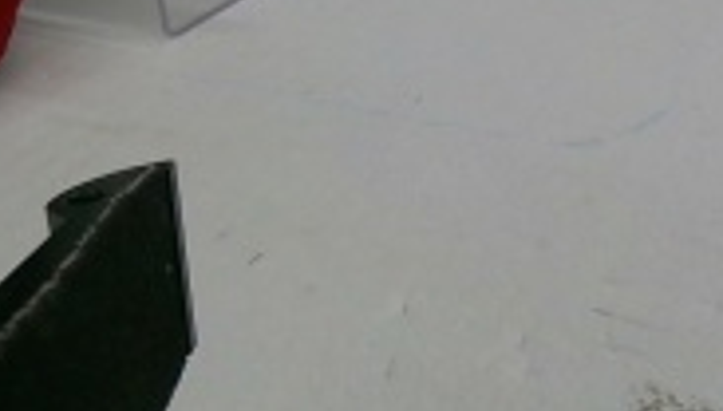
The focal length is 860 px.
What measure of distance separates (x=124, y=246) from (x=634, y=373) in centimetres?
11.5

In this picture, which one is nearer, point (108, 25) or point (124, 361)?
point (124, 361)

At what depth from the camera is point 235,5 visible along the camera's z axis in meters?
0.36

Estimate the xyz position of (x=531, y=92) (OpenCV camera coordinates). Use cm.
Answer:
(5.5, -3.6, 26.9)

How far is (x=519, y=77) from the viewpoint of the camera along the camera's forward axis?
0.28m

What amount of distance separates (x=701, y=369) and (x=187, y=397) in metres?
0.10

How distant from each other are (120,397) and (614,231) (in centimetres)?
14.6

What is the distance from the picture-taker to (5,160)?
27.0 centimetres

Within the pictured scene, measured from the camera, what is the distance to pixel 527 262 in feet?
0.66

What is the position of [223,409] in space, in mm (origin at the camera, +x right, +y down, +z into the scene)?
(-27, 40, 174)

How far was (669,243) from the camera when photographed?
0.20 meters

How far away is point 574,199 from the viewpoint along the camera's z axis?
0.22 metres

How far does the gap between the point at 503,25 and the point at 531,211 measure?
0.396 ft

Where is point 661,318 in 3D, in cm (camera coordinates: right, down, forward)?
(6.4, 2.4, 17.9)

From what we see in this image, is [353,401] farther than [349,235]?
No

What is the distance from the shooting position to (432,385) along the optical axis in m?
0.17

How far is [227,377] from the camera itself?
0.595 feet

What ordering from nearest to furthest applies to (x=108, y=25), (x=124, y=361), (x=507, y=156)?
(x=124, y=361), (x=507, y=156), (x=108, y=25)

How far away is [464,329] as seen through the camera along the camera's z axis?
18.4 centimetres

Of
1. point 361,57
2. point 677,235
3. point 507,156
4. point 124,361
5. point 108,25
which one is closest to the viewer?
point 124,361

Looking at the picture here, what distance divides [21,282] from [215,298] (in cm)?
12.8

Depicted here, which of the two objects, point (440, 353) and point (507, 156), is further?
point (507, 156)

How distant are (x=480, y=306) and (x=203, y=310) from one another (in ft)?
0.21
